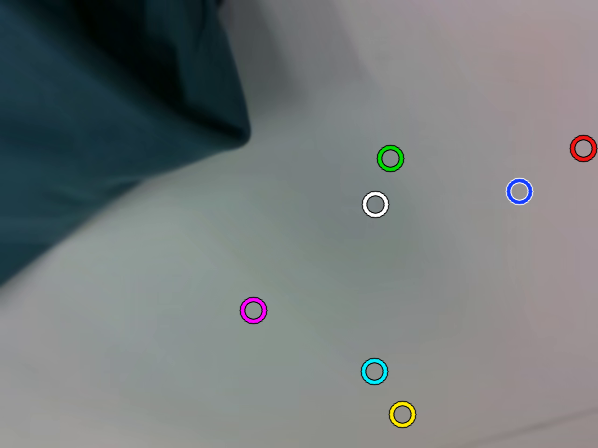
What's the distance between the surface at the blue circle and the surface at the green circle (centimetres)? 6
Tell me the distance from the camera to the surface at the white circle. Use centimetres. 25
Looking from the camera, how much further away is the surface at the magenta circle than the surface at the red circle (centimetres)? 8
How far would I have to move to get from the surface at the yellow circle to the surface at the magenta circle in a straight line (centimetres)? 12
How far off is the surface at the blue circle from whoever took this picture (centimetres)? 24
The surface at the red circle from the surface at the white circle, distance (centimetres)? 9
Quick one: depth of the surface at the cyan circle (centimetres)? 32
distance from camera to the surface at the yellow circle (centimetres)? 35
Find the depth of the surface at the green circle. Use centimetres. 24
